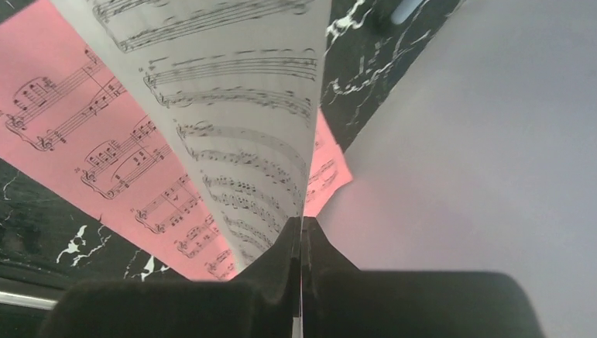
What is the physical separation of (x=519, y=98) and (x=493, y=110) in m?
0.025

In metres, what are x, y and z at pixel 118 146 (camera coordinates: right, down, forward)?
(-0.134, -0.017, 0.252)

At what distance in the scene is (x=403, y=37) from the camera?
36.1 centimetres

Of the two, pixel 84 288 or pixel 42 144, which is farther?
pixel 42 144

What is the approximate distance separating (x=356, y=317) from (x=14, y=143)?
266 millimetres

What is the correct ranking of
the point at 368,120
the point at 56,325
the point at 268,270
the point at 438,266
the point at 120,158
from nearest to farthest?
the point at 56,325 → the point at 268,270 → the point at 120,158 → the point at 438,266 → the point at 368,120

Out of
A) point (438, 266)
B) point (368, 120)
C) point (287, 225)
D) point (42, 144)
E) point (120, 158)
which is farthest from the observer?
point (368, 120)

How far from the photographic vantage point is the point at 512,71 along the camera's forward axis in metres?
0.344

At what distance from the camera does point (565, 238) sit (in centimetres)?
25.3

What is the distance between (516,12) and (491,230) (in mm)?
260

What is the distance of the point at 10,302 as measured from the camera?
25.9 cm

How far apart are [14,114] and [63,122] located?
0.081 ft

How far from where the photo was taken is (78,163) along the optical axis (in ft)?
0.793

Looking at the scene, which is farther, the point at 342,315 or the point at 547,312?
the point at 547,312

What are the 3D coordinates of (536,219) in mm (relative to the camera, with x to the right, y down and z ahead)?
(198, 42, 271)

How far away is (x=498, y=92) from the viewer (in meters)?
0.342

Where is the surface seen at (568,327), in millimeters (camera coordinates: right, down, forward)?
(192, 113, 228)

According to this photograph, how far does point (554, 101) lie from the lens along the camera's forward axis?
306 millimetres

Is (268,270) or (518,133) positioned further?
(518,133)

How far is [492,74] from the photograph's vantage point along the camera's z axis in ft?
1.166

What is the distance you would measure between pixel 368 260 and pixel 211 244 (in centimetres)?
16.1

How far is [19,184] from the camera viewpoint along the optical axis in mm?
228

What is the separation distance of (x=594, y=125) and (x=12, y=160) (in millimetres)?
443
